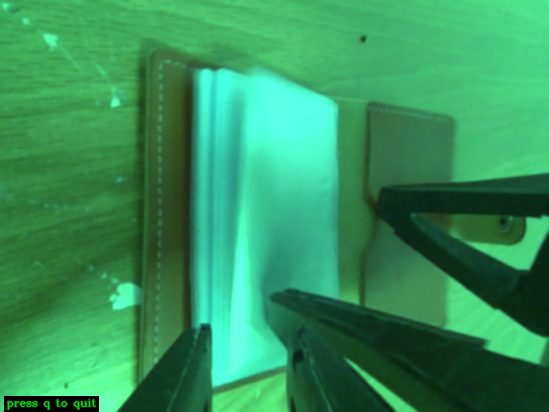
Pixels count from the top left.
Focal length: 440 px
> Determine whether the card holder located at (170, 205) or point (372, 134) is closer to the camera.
Should be the card holder located at (170, 205).
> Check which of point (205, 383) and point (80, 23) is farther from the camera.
It's point (80, 23).
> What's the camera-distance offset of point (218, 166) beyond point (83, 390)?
It's 0.025 m farther away.
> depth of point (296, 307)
0.126 m from the camera.
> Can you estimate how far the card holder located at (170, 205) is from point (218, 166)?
It's about 0.019 m.
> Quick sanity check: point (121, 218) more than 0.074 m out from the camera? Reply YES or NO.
YES
